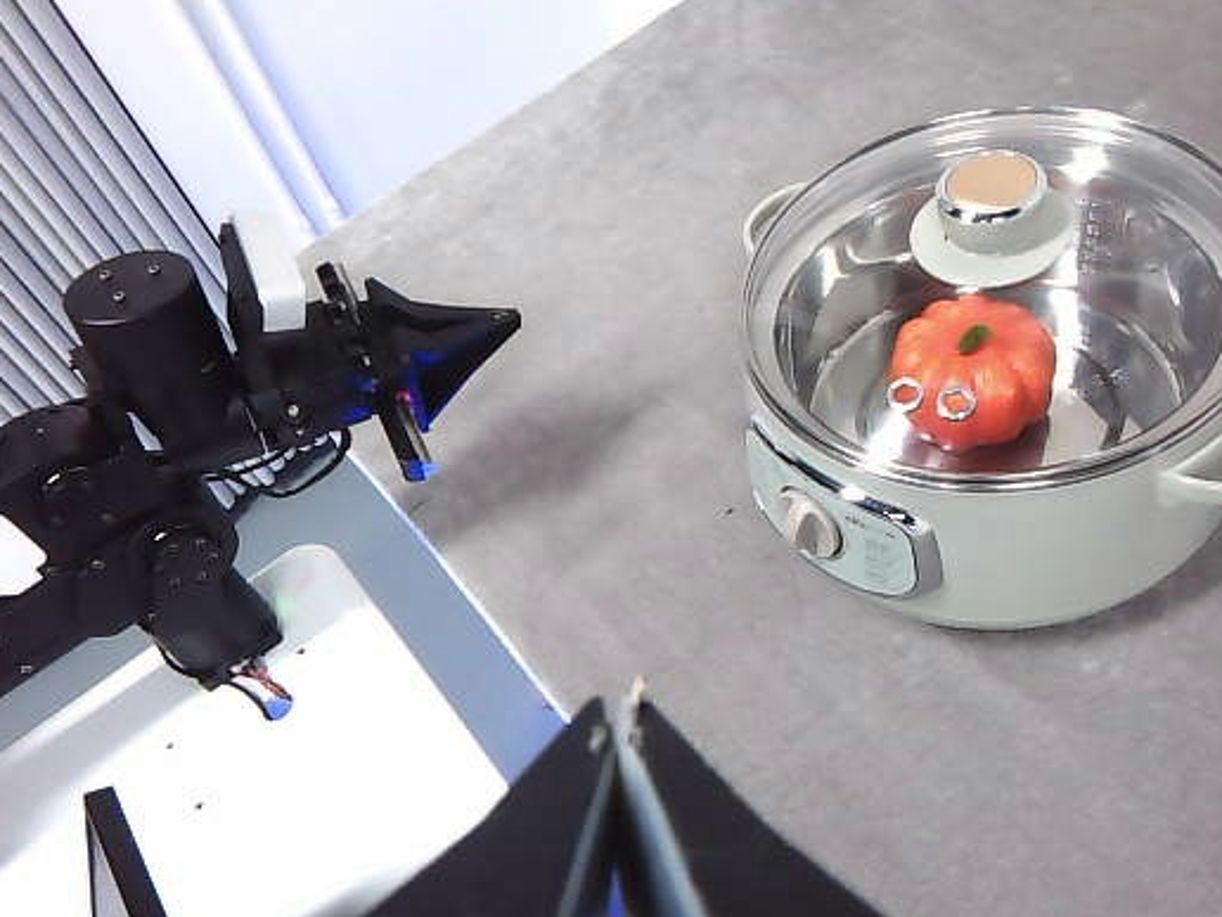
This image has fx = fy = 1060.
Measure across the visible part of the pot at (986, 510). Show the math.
Real size ≈ 27.0 cm
Edges: (950, 119), (1078, 617)
Size in pixels = √((1078 - 950)² + (617 - 119)²) = 514 px
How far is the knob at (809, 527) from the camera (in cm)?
50.3
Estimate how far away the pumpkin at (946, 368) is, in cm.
50.7
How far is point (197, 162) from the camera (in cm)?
143.6
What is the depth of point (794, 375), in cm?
55.9
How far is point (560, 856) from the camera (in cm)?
8.9
